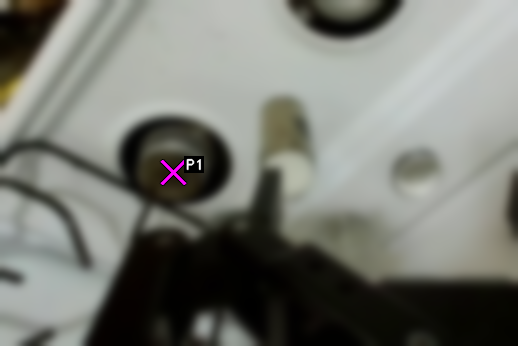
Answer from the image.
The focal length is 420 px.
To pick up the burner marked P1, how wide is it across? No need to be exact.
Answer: 6cm
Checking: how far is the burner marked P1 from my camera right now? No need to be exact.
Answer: 38cm
